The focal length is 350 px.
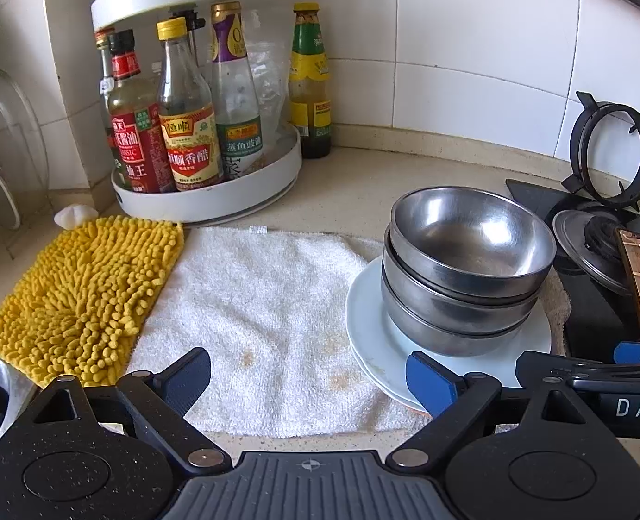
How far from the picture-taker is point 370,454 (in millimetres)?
61

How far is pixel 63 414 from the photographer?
71 millimetres

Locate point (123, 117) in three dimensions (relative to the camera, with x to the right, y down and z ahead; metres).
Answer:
(-0.217, -0.162, 0.320)

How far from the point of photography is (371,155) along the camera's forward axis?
1.917 feet

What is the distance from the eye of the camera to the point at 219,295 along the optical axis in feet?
1.070

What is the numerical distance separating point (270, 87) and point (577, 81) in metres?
0.531

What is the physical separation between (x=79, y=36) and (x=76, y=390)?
1.766 ft

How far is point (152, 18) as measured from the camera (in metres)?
0.332

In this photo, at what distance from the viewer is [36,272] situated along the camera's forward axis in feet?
1.112

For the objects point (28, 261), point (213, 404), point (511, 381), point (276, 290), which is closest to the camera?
point (511, 381)

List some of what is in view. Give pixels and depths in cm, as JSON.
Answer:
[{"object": "white towel", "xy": [264, 305], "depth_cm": 31.3}, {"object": "yellow chenille mat", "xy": [79, 300], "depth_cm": 31.0}]

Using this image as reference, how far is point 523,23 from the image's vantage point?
0.399 metres

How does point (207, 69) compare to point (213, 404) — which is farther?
point (207, 69)

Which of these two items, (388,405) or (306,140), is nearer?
(388,405)

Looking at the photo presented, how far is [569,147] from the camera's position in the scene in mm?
482

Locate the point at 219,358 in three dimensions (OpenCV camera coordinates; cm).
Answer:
(-8.3, 8.1, 27.0)

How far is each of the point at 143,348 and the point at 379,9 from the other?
576mm

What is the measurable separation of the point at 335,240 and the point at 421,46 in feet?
1.251
